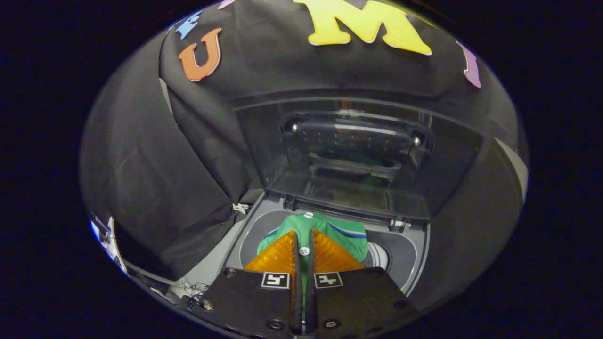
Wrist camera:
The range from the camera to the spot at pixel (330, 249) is 10.3cm.
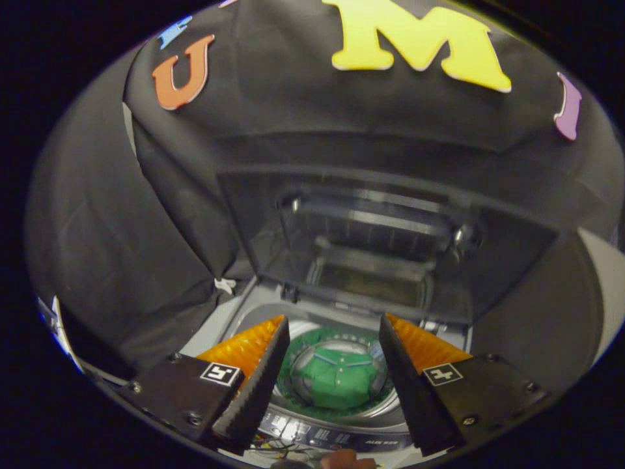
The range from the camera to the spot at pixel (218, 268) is 110.1cm.
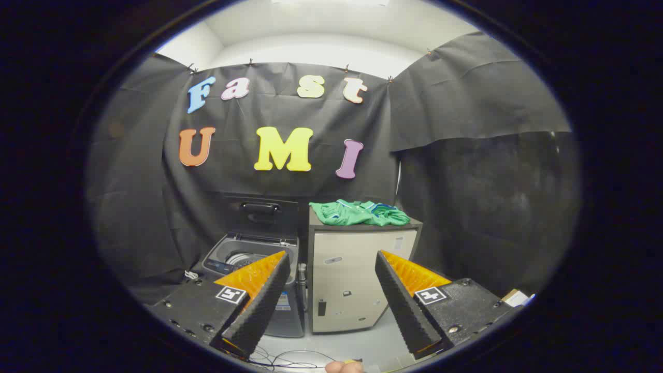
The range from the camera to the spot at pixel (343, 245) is 48.3cm.
